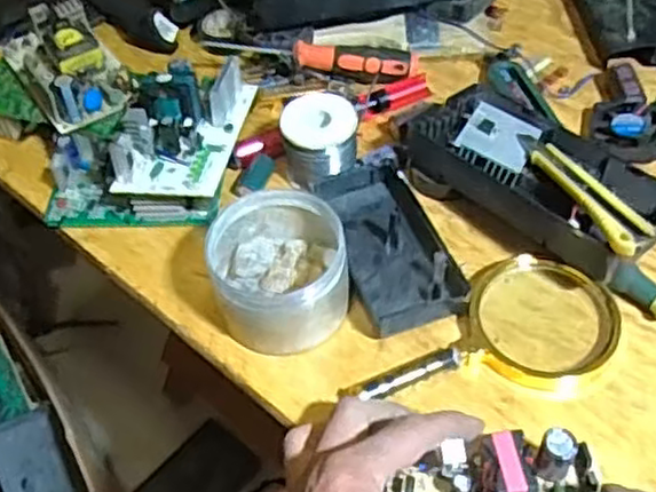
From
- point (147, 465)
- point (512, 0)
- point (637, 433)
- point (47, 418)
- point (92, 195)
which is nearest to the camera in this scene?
point (637, 433)

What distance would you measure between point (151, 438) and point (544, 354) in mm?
675

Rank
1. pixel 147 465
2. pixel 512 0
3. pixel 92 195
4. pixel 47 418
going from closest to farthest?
pixel 92 195 < pixel 512 0 < pixel 47 418 < pixel 147 465

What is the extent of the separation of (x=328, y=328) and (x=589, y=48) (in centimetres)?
33.9

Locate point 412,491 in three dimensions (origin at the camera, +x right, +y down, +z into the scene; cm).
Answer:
(4.5, 13.2, 43.4)

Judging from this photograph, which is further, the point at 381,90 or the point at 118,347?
the point at 118,347

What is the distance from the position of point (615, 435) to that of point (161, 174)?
325 mm

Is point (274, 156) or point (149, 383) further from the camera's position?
point (149, 383)

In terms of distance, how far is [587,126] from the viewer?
0.595 metres

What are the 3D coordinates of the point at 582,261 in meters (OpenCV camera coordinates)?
(0.152, 0.009, 0.483)

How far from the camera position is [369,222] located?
0.554 metres

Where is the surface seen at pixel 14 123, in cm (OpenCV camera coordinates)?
(-23.9, -9.4, 61.2)

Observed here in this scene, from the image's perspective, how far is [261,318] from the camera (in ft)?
1.555

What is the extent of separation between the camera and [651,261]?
52.1 centimetres

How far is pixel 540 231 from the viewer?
497mm

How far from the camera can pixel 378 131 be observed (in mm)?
614

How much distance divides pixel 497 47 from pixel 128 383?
66.7 centimetres

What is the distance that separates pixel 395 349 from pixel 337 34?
0.285 m

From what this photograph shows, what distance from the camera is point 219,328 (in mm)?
511

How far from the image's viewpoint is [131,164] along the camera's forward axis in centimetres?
53.7

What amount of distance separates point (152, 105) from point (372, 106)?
0.542 ft

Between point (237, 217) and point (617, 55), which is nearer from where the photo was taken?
point (237, 217)

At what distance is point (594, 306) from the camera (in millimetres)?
498
